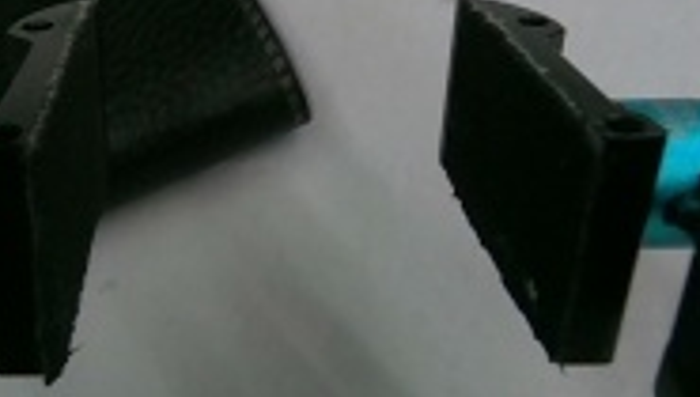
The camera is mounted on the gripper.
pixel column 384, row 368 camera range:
0.127 m
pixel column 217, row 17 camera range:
0.143 m
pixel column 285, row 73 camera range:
0.140 m
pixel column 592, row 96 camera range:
0.084 m
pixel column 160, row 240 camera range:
0.135 m
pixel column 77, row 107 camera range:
0.089 m
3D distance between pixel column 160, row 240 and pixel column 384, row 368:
0.041 m
